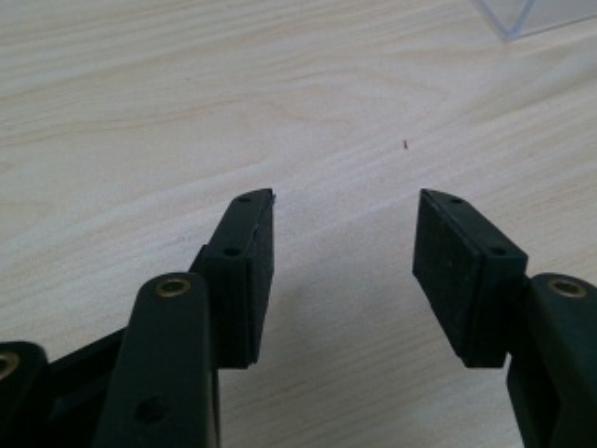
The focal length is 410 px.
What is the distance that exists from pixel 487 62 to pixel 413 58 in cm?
3.0

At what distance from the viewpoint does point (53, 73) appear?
161 mm

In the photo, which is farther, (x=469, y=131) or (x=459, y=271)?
(x=469, y=131)

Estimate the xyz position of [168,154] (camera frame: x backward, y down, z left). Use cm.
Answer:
(-14.4, -2.4, 4.5)

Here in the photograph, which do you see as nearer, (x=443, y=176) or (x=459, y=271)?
(x=459, y=271)

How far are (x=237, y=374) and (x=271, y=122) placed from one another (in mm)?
86

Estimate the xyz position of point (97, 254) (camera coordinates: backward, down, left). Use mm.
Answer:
(-130, 10, 63)

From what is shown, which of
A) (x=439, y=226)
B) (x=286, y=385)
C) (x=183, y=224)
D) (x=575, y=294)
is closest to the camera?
(x=575, y=294)

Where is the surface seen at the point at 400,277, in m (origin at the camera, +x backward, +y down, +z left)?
(-0.123, 0.016, -0.031)

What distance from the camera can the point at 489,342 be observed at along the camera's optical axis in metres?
0.080

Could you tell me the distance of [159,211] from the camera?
13.5 centimetres

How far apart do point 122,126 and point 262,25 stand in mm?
70

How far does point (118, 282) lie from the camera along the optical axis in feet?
0.413

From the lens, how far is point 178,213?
0.134 metres

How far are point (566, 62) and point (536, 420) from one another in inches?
5.82

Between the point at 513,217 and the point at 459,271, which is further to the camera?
the point at 513,217

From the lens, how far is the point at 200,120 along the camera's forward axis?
0.150 meters

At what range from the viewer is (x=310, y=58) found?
16.0cm

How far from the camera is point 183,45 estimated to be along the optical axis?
0.165 m

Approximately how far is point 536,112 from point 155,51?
14.9cm

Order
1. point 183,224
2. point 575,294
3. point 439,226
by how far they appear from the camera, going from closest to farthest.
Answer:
point 575,294 → point 439,226 → point 183,224

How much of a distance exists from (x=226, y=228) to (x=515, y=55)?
0.466ft

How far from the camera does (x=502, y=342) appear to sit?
80 mm
